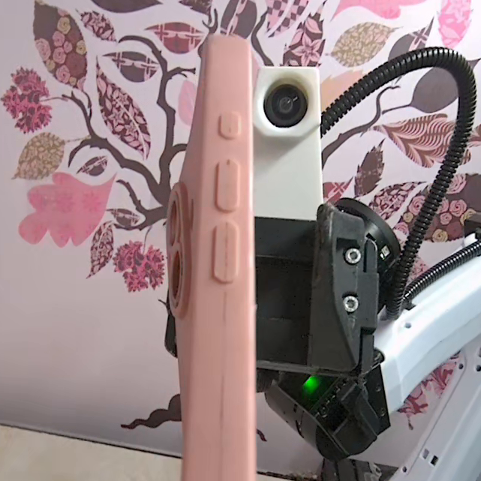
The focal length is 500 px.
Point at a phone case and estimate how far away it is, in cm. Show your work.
Pixel: (217, 417)
Opposite edges: (182, 403), (255, 403)
Apparent span = 255 − 182 = 73 px
Actual span ≈ 1.0 cm
Depth = focal length × actual span ÷ apparent span = 500 × 1.0 ÷ 73 = 6.8 cm
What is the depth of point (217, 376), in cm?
7.3
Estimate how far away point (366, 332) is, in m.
0.24
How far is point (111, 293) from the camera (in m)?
0.83
